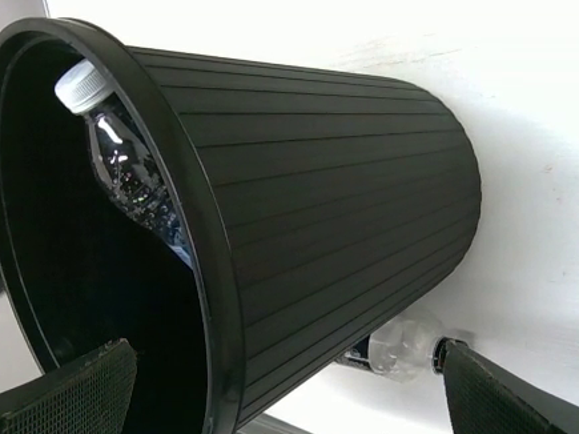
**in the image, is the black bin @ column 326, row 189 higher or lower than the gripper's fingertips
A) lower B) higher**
B

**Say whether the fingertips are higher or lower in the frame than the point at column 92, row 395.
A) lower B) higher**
B

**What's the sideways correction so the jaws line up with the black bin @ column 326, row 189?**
Right: 1.4cm

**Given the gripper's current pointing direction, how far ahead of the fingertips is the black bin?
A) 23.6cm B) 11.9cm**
B

